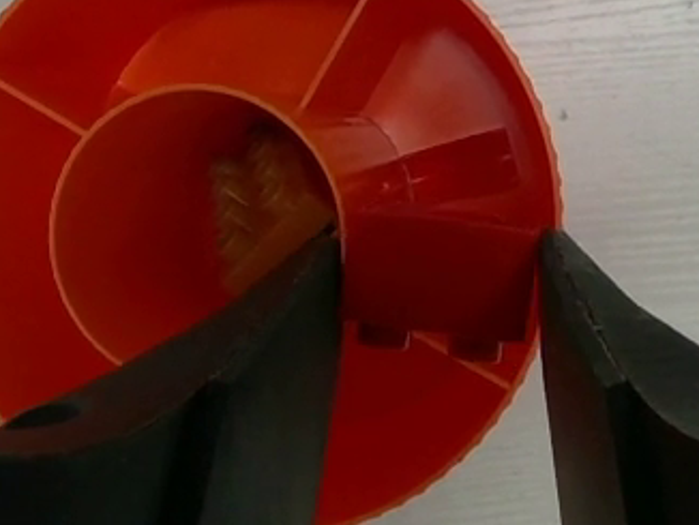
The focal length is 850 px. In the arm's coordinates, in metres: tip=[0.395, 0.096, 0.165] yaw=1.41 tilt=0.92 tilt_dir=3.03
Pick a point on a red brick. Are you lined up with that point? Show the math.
Red brick: pixel (423, 290)
Where the gripper would land if lowered straight down: (439, 250)
Gap right in the image ≈ -0.003 m
Gap up in the image ≈ -0.007 m
Image right, in the arm's axes = (cos(yaw), sin(yaw)) = (cos(1.41), sin(1.41)) = (0.160, 0.987)
Image up, in the arm's axes = (-sin(yaw), cos(yaw)) = (-0.987, 0.160)
Move = gap right * image right + gap up * image up = -0.003 * (0.160, 0.987) + (-0.007) * (-0.987, 0.160) = (0.006, -0.004) m
New position = tip + move = (0.395, 0.096) + (0.006, -0.004) = (0.401, 0.092) m
Distance to move = sqrt(0.006^2 + (-0.004)^2) = 0.007 m
Lined up (within 0.02 m)? 0.007 < 0.02, so yes
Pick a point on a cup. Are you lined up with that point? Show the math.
Cup: pixel (134, 211)
Where the gripper would land if lowered straight down: (439, 250)
Gap right in the image ≈ -0.076 m
Gap up in the image ≈ 0.006 m
Image right, in the arm's axes = (cos(yaw), sin(yaw)) = (cos(1.41), sin(1.41)) = (0.160, 0.987)
Image up, in the arm's axes = (-sin(yaw), cos(yaw)) = (-0.987, 0.160)
Move = gap right * image right + gap up * image up = -0.076 * (0.160, 0.987) + 0.006 * (-0.987, 0.160) = (-0.018, -0.074) m
New position = tip + move = (0.395, 0.096) + (-0.018, -0.074) = (0.377, 0.022) m
Distance to move = sqrt((-0.018)^2 + (-0.074)^2) = 0.076 m
Lined up (within 0.02 m)? 0.076 >= 0.02, so no
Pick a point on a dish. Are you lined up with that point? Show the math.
Dish: pixel (16, 50)
Where the gripper would land if lowered straight down: (439, 250)
Gap right in the image ≈ -0.105 m
Gap up in the image ≈ 0.044 m
Image right, in the arm's axes = (cos(yaw), sin(yaw)) = (cos(1.41), sin(1.41)) = (0.160, 0.987)
Image up, in the arm's axes = (-sin(yaw), cos(yaw)) = (-0.987, 0.160)
Move = gap right * image right + gap up * image up = -0.105 * (0.160, 0.987) + 0.044 * (-0.987, 0.160) = (-0.060, -0.097) m
New position = tip + move = (0.395, 0.096) + (-0.060, -0.097) = (0.335, -0.001) m
Distance to move = sqrt((-0.060)^2 + (-0.097)^2) = 0.114 m
Lined up (within 0.02 m)? 0.114 >= 0.02, so no
